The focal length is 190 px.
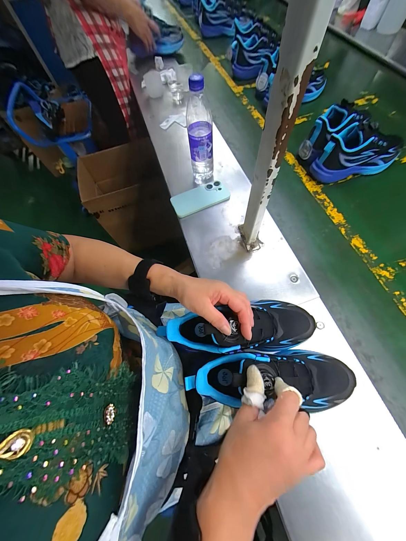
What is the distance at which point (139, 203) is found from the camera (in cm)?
93.0

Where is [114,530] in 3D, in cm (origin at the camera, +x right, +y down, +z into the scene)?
(-5.7, 16.8, 12.5)

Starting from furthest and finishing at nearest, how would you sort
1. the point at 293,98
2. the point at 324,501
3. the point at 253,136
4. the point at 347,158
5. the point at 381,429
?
the point at 253,136, the point at 347,158, the point at 381,429, the point at 324,501, the point at 293,98

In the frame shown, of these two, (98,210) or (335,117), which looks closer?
(335,117)

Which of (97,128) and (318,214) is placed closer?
(318,214)

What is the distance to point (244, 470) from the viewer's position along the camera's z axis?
184 millimetres

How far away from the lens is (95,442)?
0.133m

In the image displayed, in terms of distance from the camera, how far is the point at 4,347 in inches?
4.94

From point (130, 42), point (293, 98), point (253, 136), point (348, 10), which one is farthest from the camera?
point (348, 10)

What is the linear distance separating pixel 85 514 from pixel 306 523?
0.366 meters

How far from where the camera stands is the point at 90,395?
0.142m

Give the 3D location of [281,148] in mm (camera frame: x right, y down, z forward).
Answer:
(107, -167, 263)

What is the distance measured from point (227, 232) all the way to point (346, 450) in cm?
46.9

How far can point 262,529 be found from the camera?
0.704 meters

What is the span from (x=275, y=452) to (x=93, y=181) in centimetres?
133.8

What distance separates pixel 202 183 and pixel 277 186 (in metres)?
0.216

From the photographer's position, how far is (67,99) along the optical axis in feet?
3.618

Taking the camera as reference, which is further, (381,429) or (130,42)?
(130,42)

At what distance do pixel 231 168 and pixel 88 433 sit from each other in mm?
662

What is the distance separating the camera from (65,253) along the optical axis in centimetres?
27.5

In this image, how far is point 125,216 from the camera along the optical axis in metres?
0.966

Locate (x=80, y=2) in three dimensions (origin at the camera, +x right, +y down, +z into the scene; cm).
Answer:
(-39.8, -87.3, 62.9)

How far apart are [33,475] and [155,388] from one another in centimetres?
12.8
